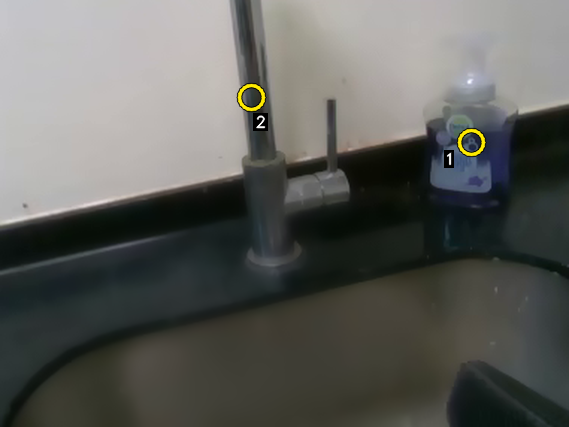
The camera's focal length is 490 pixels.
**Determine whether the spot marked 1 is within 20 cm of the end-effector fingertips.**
No.

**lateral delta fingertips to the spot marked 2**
Right: 0.8 cm.

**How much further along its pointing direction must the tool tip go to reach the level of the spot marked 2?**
25.1 cm.

